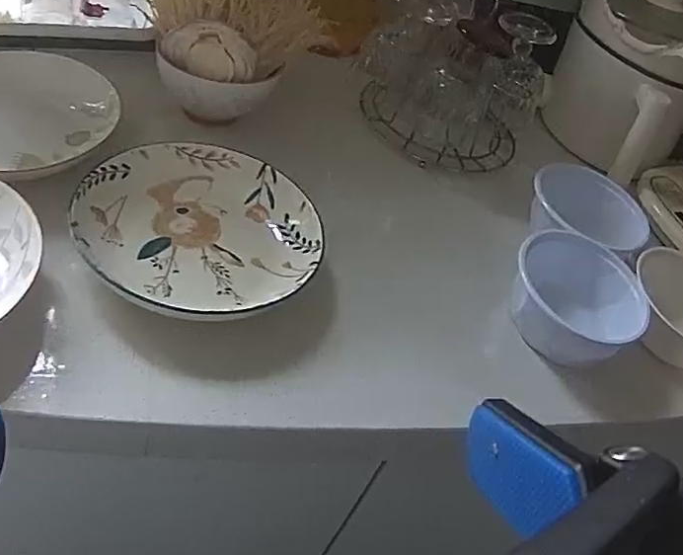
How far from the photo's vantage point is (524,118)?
828mm

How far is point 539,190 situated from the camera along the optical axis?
2.118ft

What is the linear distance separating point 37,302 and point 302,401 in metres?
0.190

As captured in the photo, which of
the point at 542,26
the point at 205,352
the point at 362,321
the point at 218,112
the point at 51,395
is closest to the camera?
the point at 51,395

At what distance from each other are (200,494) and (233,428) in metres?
0.100

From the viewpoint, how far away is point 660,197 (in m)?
0.726

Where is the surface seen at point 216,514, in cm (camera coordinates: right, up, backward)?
(-9.2, -18.3, -54.8)

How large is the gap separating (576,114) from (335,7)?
29.6 centimetres

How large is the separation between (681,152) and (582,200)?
288 mm

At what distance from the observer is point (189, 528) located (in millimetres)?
561

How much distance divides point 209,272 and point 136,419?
5.19 inches

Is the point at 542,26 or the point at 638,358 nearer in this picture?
the point at 638,358

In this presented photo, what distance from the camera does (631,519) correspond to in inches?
3.28

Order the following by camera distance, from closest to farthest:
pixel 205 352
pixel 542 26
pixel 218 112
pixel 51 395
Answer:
1. pixel 51 395
2. pixel 205 352
3. pixel 218 112
4. pixel 542 26

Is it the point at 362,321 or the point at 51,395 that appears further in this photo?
the point at 362,321

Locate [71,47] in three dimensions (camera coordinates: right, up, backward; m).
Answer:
(-0.273, 0.236, -0.701)

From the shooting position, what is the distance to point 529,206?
0.708 metres

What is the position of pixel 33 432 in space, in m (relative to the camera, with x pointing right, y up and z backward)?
(-0.187, -0.097, -0.423)

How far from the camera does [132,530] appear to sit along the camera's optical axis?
555 mm

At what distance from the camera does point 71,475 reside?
1.552 feet

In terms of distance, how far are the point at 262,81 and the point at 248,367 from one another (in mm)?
280

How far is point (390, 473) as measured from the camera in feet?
1.784

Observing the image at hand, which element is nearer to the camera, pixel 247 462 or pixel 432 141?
pixel 247 462
